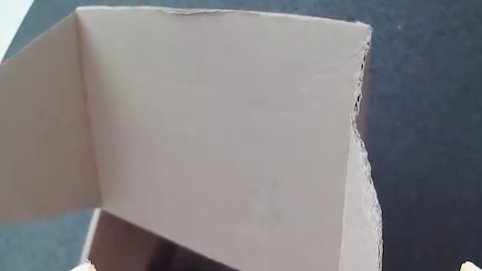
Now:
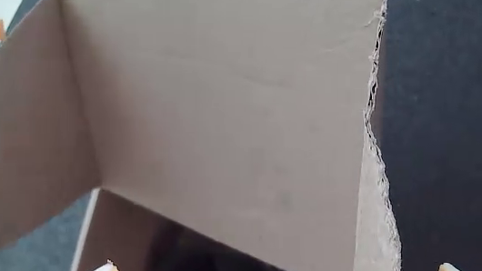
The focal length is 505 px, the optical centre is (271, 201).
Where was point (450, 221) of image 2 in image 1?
[431, 238]
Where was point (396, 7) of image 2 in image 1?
[380, 38]
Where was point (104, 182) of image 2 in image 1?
[104, 202]
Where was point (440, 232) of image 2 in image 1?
[422, 248]
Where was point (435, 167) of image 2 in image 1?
[416, 187]
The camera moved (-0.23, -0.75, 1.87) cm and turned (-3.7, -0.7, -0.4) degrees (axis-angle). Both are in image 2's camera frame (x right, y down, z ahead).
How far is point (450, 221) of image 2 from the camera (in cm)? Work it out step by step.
Same point in image 1: (431, 238)
Lens distortion: too large to triangulate
Estimated depth: about 27.7 cm
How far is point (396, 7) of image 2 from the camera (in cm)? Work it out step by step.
Same point in image 1: (380, 38)
Lens distortion: too large to triangulate
Estimated depth: about 31.0 cm
